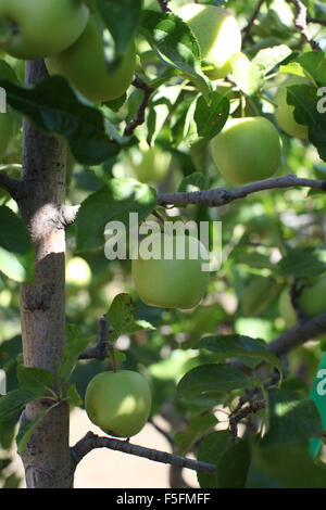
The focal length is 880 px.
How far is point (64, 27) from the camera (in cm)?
64.3
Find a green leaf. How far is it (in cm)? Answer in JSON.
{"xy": [175, 46], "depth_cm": 73.1}
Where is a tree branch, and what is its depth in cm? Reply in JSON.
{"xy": [135, 450], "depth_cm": 78.7}
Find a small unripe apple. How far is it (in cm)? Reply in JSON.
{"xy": [93, 66], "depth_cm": 66.9}
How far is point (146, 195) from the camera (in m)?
0.734
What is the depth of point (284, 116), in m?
0.878
